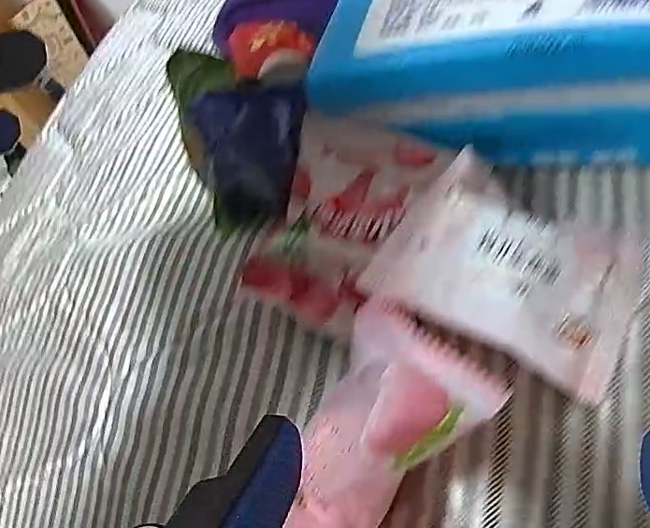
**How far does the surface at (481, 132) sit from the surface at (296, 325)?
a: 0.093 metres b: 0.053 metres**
a

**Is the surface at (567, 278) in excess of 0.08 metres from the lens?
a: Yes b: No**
a

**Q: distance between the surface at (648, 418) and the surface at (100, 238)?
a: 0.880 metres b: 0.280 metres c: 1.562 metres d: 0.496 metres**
b

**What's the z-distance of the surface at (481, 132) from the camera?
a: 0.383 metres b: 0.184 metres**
b

